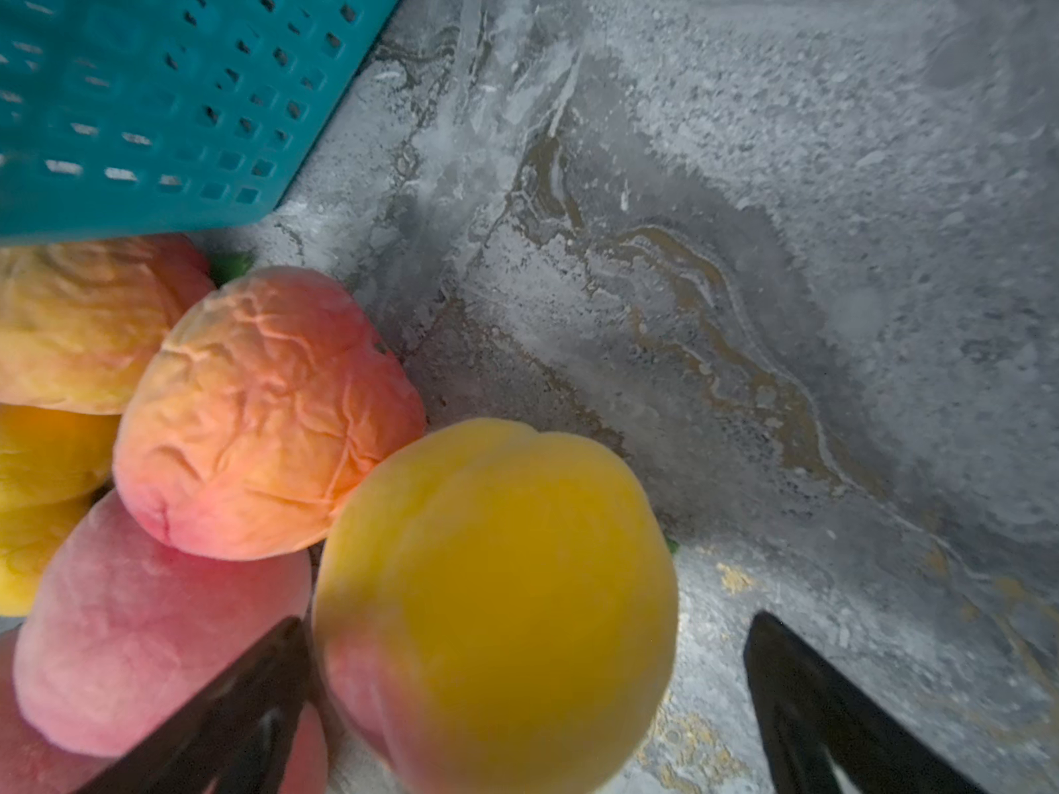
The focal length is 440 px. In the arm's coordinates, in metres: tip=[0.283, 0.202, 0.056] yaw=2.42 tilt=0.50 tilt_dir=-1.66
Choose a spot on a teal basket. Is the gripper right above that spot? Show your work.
Teal basket: at (108, 117)
Where the gripper would land: (534, 642)
Offset right in the picture ≈ -0.099 m
Offset up in the picture ≈ 0.108 m
Picture right, in the arm's axes = (cos(yaw), sin(yaw)) = (cos(2.42), sin(2.42)) = (-0.751, 0.661)
Picture up, in the arm's axes = (-sin(yaw), cos(yaw)) = (-0.661, -0.751)
Move = offset right · picture right + offset up · picture up = -0.099 · (-0.751, 0.661) + 0.108 · (-0.661, -0.751) = (0.003, -0.147) m
Target = tip + move = (0.283, 0.202) + (0.003, -0.147) = (0.286, 0.055) m
Length of the move = √(0.003² + (-0.147)²) = 0.147 m
Lined up (within 0.02 m)? 0.147 ≥ 0.02, so no
